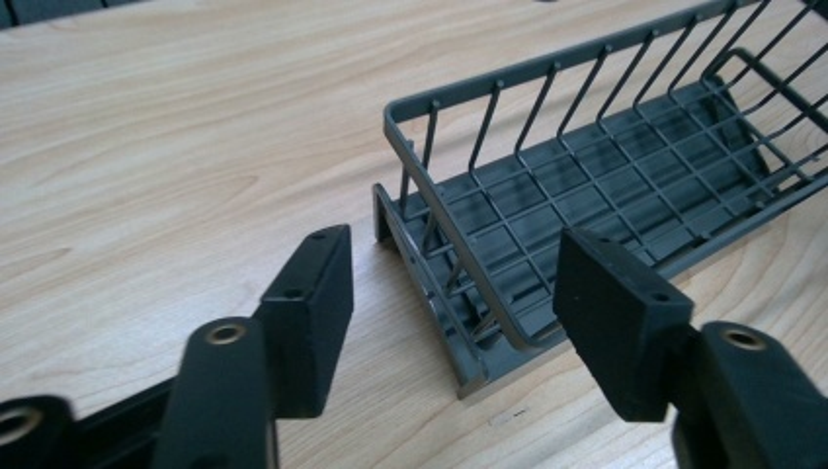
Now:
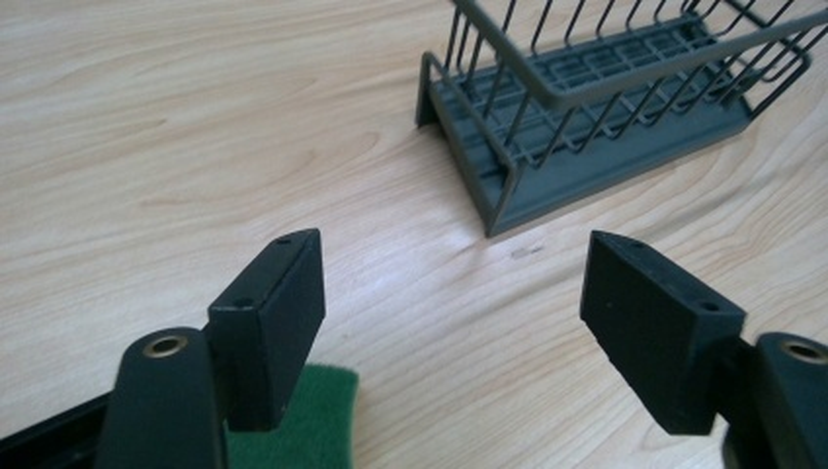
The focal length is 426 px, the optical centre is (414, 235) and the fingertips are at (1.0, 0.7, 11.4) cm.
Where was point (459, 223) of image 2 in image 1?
[427, 380]
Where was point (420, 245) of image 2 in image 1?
[378, 415]
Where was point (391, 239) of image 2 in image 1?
[342, 408]
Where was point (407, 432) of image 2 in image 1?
out of view
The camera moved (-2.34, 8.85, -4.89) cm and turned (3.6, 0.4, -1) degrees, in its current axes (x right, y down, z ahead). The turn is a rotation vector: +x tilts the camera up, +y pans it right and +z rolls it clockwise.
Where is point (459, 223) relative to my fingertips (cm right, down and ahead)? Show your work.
Same point in image 1: (427, 380)
Lens distortion: small
With the camera's turn undone = (427, 380) rotated by (-3.6, -0.4, 1) degrees = (421, 411)
Disparity in y = 411 − 223 = 188 px
Pixels from centre = 411 − 235 = 176 px
Depth = (focal length × move down − pixels from centre × move ahead) / disparity = (426 × 8.85 − 176 × (-4.89)) / 188 = (3770.1 − (-860.64)) / 188 = 4630.74 / 188 = 24.6 cm
Right of the camera = (x − centre x) × depth / focal length = (459 − 414) × 24.6 / 426 = 2.6 cm
Down from the camera = (y − centre y) × depth / focal length = (223 − 235) × 24.6 / 426 = -0.7 cm
Offset = (right, down, depth) − fingertips = (2.6, -0.7, 24.6) − (1.0, 0.7, 11.4) = (1.6, -1.4, 13.2) cm
Is that point where the fingertips would close? no
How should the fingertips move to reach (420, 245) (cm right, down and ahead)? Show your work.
Same point in image 1: (378, 415)
Lens distortion: small
With the camera's turn undone = (378, 415) rotated by (-3.6, -0.4, 1) degrees = (370, 447)
Disparity in y = 447 − 245 = 202 px
Pixels from centre = 447 − 235 = 212 px
Depth = (focal length × move down − pixels from centre × move ahead) / disparity = (426 × 8.85 − 212 × (-4.89)) / 202 = (3770.1 − (-1036.68)) / 202 = 4806.78 / 202 = 23.8 cm
Right of the camera = (x − centre x) × depth / focal length = (420 − 414) × 23.8 / 426 = 0.3 cm
Down from the camera = (y − centre y) × depth / focal length = (245 − 235) × 23.8 / 426 = 0.6 cm
Offset = (right, down, depth) − fingertips = (0.3, 0.6, 23.8) − (1.0, 0.7, 11.4) = (-0.7, -0.1, 12.4) cm
Is that point where the fingertips would close? no
